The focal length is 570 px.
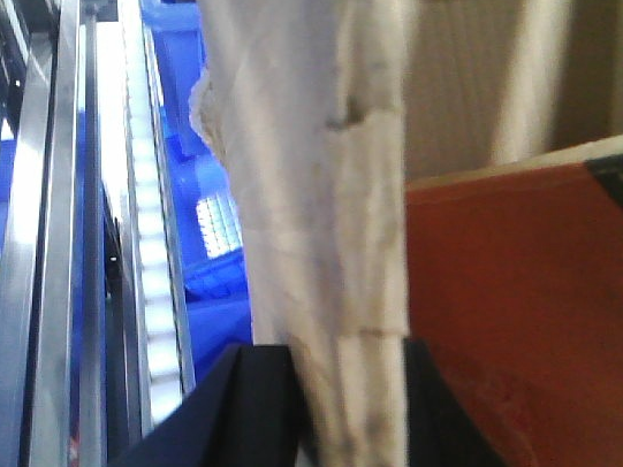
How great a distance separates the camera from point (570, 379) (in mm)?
154

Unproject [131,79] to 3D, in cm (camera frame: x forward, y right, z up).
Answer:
(62.2, -19.7, 16.9)

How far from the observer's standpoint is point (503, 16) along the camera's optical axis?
0.302 m

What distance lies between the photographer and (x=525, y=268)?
154mm

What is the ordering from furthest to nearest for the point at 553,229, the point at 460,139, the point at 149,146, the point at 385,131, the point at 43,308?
the point at 149,146, the point at 43,308, the point at 460,139, the point at 553,229, the point at 385,131

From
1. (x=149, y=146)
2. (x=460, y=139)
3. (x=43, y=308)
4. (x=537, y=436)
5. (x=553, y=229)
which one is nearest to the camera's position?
(x=553, y=229)

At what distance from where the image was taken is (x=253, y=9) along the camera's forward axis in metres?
0.116

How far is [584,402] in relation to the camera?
0.499 ft

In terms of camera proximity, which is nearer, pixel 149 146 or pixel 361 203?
pixel 361 203

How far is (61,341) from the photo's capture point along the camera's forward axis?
16.12 inches

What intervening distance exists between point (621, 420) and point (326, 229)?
10.6 centimetres

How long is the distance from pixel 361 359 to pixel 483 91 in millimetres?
250

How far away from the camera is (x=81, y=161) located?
0.508 m

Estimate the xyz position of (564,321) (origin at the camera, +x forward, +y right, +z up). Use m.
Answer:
(0.149, 0.066, -0.023)

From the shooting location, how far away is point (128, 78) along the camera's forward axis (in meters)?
0.619

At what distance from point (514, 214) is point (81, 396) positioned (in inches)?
13.89

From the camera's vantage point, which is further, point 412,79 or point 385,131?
point 412,79

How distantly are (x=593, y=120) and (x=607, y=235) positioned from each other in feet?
0.710

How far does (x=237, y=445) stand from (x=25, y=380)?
0.359 metres

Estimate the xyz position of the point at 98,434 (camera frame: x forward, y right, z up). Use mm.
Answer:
(405, -149, -141)

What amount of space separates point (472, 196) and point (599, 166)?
4.6 cm

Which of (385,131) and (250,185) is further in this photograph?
(250,185)

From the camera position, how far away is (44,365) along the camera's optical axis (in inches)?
15.57
